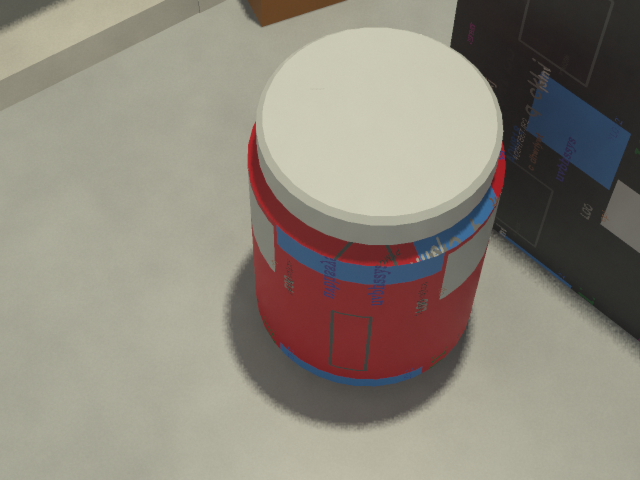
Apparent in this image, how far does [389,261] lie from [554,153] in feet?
0.29

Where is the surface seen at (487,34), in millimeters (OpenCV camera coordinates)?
(56, -69, 405)

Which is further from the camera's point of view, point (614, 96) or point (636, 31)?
point (614, 96)

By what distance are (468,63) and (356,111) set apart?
0.04m

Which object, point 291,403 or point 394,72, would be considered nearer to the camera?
point 394,72

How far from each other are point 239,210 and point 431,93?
0.13 metres

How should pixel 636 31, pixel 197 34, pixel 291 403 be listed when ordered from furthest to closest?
pixel 197 34 → pixel 291 403 → pixel 636 31

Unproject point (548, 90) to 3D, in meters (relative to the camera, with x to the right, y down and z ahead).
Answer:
(0.076, -0.050, 0.401)

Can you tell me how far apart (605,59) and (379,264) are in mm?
94

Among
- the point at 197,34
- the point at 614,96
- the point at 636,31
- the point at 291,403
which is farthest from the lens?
the point at 197,34

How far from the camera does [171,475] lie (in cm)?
42.9

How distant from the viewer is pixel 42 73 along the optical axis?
0.51 metres

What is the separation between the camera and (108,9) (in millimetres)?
520

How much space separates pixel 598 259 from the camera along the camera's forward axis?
44.3cm

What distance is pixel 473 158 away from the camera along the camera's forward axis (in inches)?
14.33

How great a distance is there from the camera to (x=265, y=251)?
15.75 inches

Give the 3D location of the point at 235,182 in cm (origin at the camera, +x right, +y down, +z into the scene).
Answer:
(-3.5, -2.4, 49.5)

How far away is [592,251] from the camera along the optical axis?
0.44 meters

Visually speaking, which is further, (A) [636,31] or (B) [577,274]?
(B) [577,274]

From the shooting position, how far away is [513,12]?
0.39 metres

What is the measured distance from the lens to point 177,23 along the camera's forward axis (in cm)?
53.9

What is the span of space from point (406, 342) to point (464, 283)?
3.0cm
